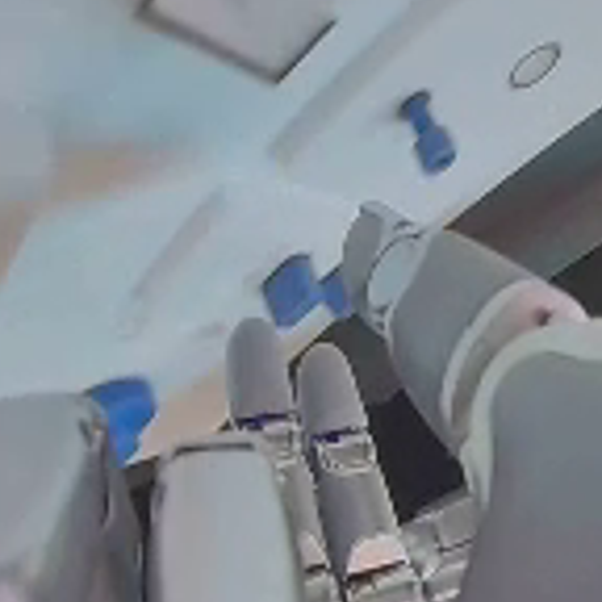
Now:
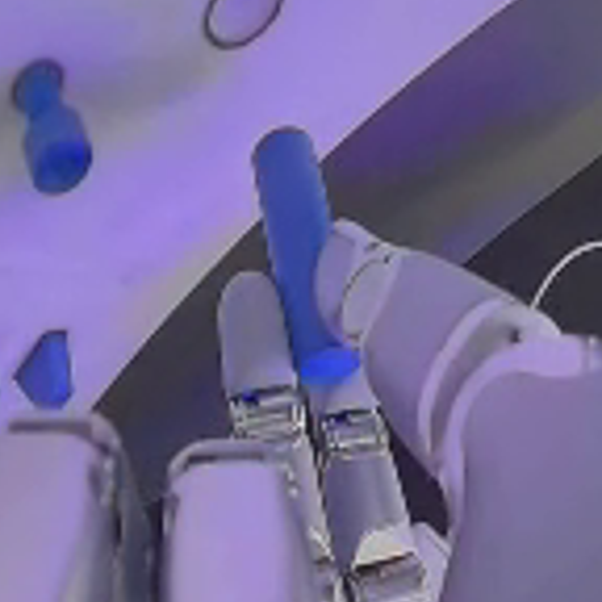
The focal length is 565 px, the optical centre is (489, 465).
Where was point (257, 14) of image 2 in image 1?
[540, 69]
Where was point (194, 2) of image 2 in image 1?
[508, 65]
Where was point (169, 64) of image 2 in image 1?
[485, 98]
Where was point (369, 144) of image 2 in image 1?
[572, 144]
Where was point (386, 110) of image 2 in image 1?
[590, 122]
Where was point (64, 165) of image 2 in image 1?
[438, 160]
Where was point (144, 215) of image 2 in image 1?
[429, 187]
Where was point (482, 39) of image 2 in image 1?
out of view
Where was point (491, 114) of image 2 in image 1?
out of view
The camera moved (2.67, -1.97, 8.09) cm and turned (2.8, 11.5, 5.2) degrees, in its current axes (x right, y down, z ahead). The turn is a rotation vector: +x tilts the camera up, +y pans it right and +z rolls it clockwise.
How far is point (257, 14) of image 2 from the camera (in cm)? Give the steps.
Match in image 1: (540, 69)
Lens distortion: too large to triangulate
Depth by eye ≈ 11.8 cm
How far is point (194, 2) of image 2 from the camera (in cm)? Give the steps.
Match in image 1: (508, 65)
Lens distortion: too large to triangulate
Depth by eye ≈ 10.1 cm
